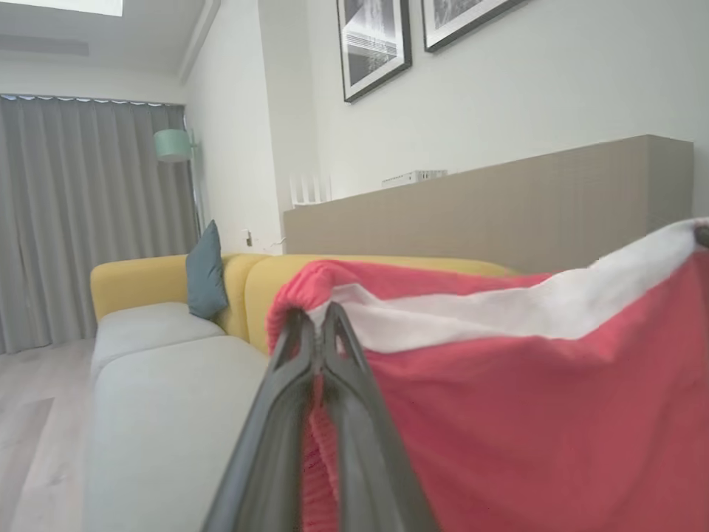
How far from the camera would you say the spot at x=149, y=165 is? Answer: 10.8 feet.
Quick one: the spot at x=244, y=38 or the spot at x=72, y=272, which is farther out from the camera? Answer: The spot at x=72, y=272.
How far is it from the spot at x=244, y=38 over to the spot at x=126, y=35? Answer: 4.9 feet.
